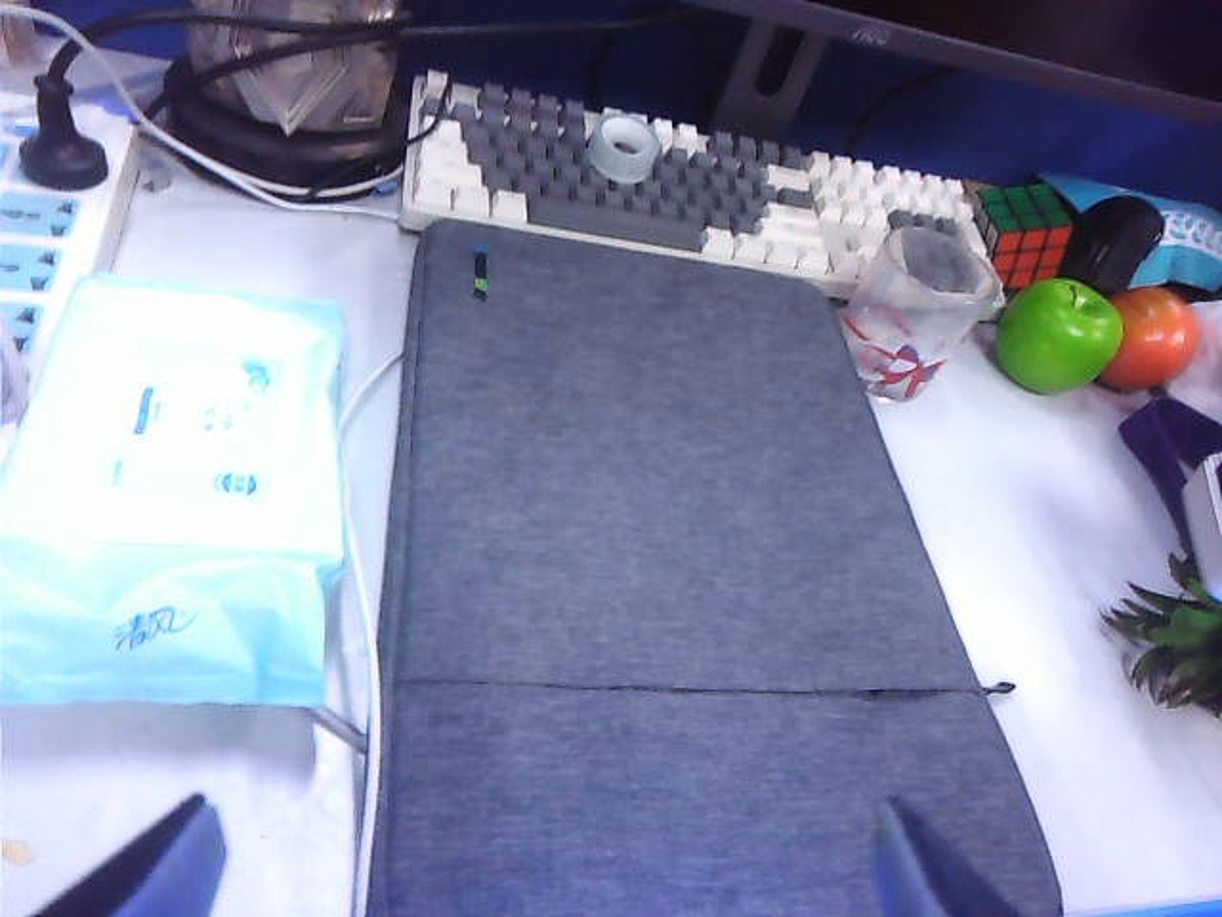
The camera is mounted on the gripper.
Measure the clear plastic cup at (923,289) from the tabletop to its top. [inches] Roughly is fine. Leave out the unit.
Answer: 3
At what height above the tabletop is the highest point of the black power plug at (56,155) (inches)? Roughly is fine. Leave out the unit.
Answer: 3
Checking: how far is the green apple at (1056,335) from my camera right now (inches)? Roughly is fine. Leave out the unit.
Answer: 24
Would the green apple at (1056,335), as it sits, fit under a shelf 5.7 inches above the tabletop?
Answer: Yep
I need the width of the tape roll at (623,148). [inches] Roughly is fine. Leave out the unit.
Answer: 2
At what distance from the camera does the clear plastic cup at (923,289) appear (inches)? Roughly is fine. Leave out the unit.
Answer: 21
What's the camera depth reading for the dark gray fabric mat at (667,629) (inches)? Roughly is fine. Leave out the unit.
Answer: 15
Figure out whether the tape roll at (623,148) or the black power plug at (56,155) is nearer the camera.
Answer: black power plug
